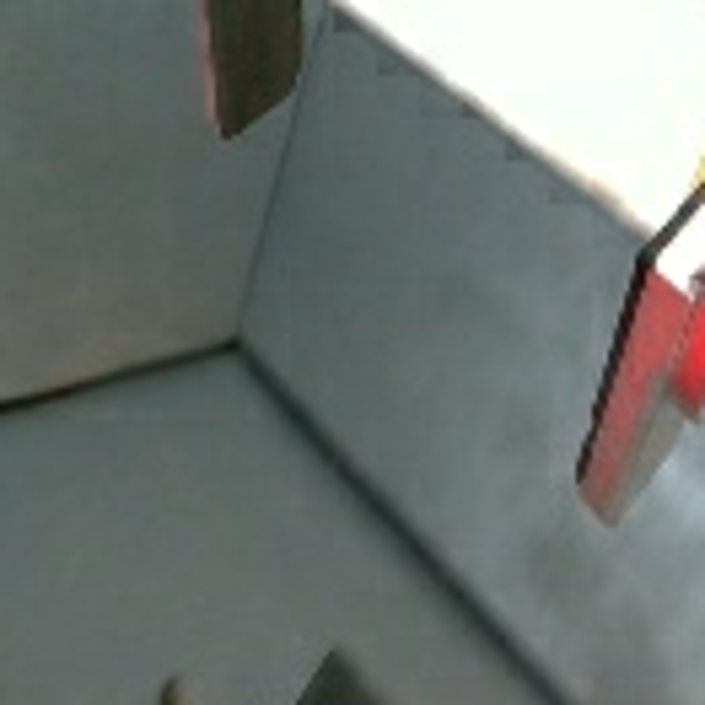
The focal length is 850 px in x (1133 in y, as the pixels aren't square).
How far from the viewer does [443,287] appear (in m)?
0.538

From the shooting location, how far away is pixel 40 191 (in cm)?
47.4

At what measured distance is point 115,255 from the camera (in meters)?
0.504

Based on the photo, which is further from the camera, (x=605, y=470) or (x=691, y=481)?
(x=691, y=481)

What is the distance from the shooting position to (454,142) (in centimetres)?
57.5

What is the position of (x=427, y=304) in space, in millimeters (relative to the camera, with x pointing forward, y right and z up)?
(537, 48, 22)

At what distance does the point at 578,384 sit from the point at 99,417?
0.276m

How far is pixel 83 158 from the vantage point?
49.5cm

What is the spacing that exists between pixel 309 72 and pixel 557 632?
35.5 cm

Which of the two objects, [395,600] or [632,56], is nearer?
[395,600]

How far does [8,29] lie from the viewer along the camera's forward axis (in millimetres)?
471

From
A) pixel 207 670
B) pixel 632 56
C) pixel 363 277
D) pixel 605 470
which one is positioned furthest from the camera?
pixel 632 56

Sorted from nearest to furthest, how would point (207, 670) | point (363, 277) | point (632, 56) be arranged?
point (207, 670), point (363, 277), point (632, 56)

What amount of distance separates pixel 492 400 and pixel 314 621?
15.3cm

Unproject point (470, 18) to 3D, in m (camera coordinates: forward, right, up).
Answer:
(0.717, 0.099, 0.208)

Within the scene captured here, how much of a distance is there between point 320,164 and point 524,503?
23.7 cm

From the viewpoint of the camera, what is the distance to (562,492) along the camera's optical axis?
47.1 cm

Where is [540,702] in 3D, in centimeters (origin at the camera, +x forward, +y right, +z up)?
(43.6, 10.0, -13.9)

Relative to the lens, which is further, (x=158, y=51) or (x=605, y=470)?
(x=158, y=51)

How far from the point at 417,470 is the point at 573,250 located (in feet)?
0.468

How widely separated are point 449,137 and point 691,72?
17.5 centimetres

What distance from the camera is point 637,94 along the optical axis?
0.616 m

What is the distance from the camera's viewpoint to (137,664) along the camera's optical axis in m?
0.367
